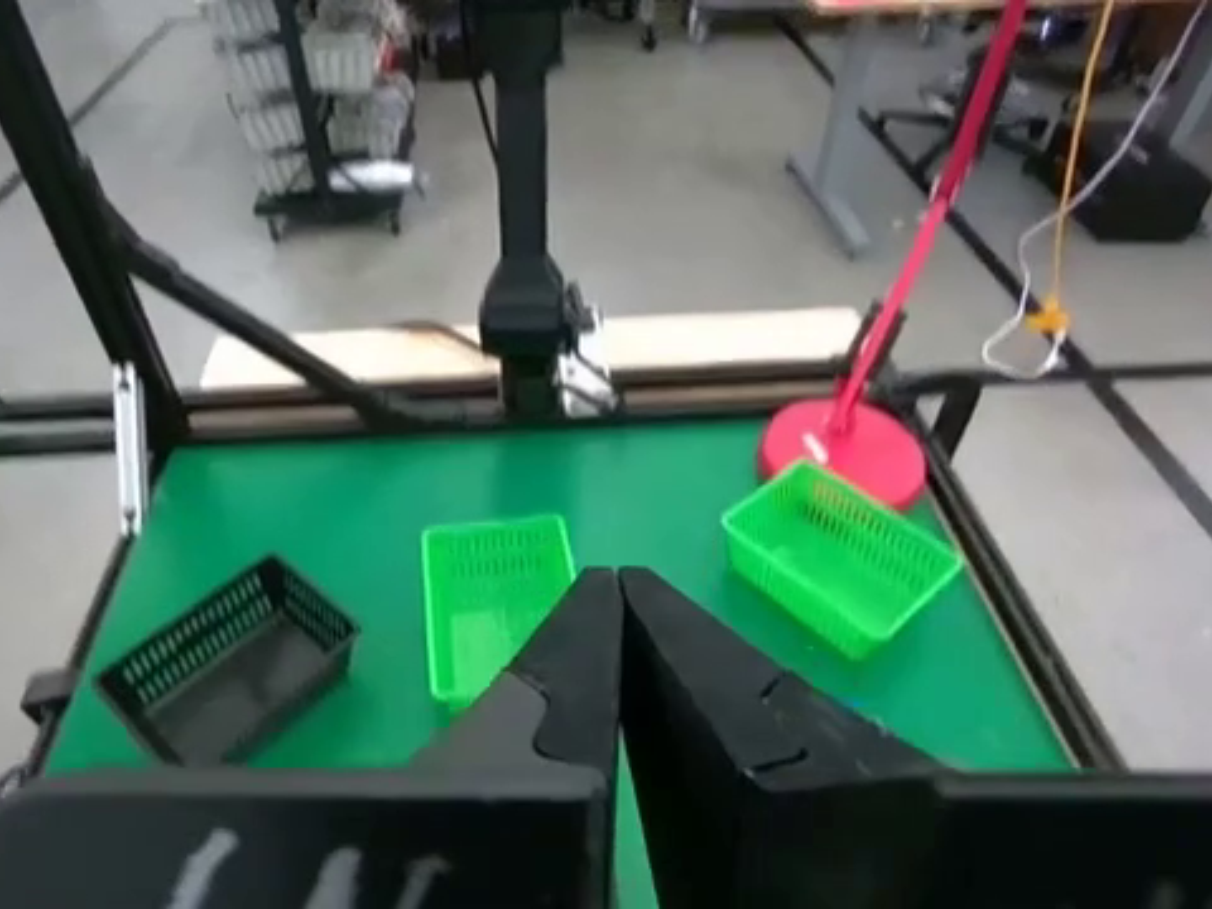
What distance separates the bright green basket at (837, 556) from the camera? 0.688 meters
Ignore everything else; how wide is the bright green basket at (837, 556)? 0.157 meters
